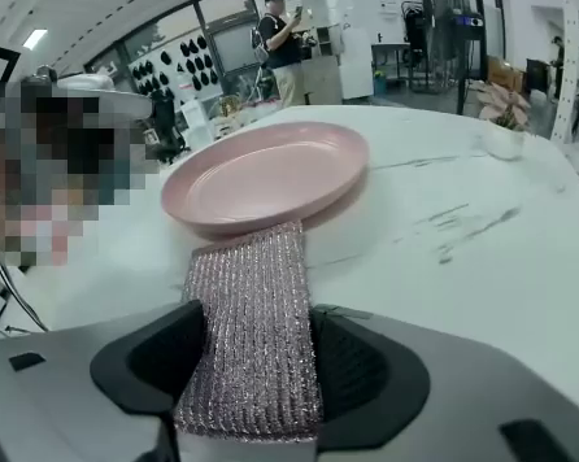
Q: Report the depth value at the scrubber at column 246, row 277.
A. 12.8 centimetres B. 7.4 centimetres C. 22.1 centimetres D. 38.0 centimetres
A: A.
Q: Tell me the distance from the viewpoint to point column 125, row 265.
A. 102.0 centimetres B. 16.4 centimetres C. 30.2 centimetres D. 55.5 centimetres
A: B.
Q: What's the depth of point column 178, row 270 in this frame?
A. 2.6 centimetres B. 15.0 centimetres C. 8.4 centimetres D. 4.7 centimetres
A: B.
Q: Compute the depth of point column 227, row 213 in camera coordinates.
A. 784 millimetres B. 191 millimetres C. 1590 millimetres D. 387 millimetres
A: B.
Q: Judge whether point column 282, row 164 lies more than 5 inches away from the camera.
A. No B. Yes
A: B.
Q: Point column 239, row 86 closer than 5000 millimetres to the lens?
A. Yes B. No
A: A.
